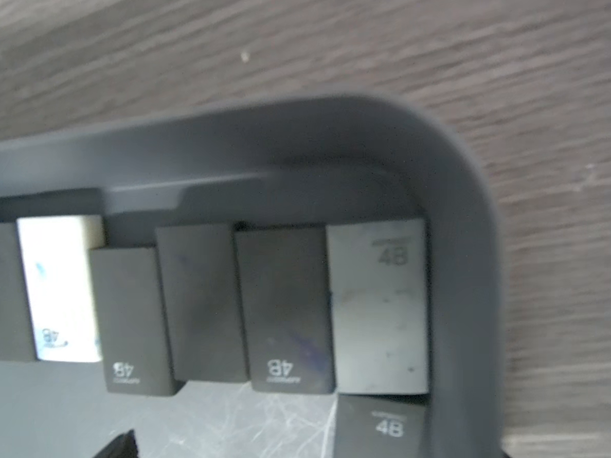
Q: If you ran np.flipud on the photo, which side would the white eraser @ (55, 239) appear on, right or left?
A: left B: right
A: A
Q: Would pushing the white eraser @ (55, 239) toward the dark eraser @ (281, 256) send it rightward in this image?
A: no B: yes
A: B
